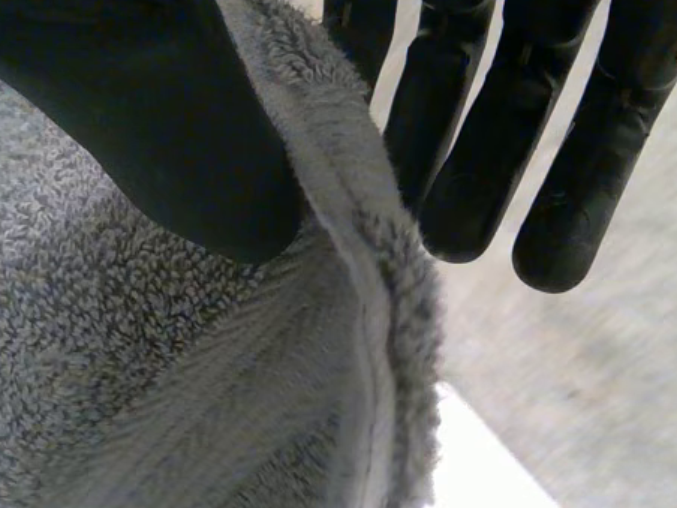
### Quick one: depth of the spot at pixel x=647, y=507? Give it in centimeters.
Approximately 59.0 cm

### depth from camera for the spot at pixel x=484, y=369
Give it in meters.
Approximately 0.666 m

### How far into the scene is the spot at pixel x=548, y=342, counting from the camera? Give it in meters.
Approximately 0.626 m

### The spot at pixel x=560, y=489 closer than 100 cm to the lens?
Yep

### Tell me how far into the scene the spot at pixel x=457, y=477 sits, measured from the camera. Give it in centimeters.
Approximately 58.1 cm

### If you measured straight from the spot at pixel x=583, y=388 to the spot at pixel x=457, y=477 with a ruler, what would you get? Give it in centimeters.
Approximately 16.6 cm

